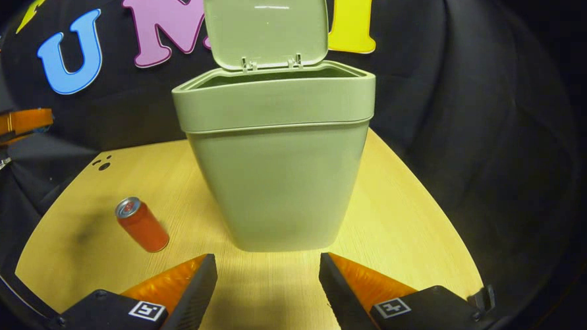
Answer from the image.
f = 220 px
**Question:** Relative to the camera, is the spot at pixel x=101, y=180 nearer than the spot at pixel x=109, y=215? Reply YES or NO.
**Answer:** NO.

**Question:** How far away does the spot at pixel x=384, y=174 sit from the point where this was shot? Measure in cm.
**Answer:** 48.7 cm.

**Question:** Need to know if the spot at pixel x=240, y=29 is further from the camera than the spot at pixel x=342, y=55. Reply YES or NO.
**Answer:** NO.

